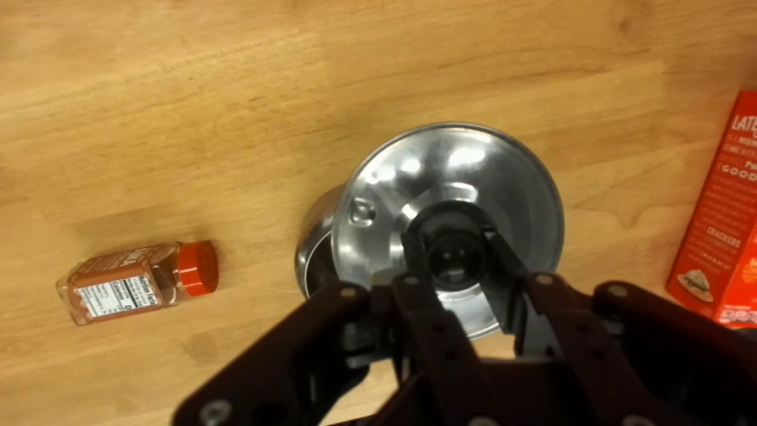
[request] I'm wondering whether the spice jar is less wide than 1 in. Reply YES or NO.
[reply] NO.
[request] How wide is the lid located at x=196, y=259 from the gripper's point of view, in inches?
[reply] 1.3
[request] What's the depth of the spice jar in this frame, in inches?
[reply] 12.9
